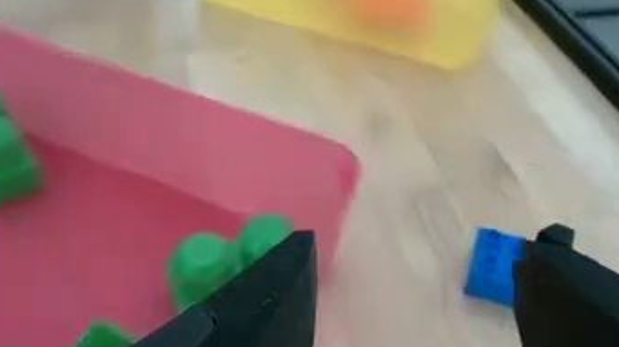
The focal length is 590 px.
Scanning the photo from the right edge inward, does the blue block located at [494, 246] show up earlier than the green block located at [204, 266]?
Yes.

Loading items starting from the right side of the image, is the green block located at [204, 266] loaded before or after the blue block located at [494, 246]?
After.

